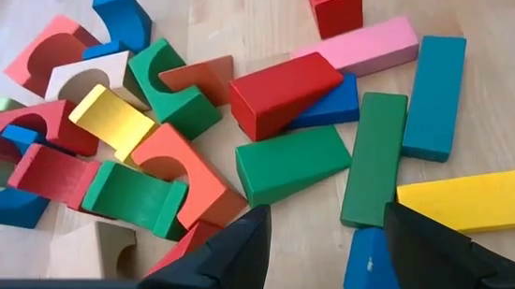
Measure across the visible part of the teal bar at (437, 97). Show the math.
Physical size ~ 2.3 cm
Edge pixels: (412, 93), (457, 101)
Apparent size = sqrt((457 - 412)**2 + (101 - 93)**2) = 46 px
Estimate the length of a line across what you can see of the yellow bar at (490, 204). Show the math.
Physical size ~ 2.6 cm
Edge pixels: (486, 174), (494, 229)
Apparent size = sqrt((494 - 486)**2 + (229 - 174)**2) = 56 px
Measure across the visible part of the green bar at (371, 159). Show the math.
Physical size ~ 2.3 cm
Edge pixels: (353, 156), (397, 165)
Apparent size = sqrt((397 - 353)**2 + (165 - 156)**2) = 45 px
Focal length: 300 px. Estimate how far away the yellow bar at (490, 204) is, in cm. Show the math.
Depth = focal length * physical size / apparent size = 300 * 2.6 / 56 = 13.9 cm
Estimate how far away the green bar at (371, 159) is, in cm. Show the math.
Depth = focal length * physical size / apparent size = 300 * 2.3 / 45 = 15.3 cm
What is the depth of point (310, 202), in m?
0.17
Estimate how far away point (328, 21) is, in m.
0.20
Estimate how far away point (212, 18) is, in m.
0.24
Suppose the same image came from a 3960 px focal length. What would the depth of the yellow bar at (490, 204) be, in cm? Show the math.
Depth = focal length * physical size / apparent size = 3960 * 2.6 / 56 = 183.9 cm
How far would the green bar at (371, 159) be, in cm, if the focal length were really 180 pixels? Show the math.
Depth = focal length * physical size / apparent size = 180 * 2.3 / 45 = 9.2 cm
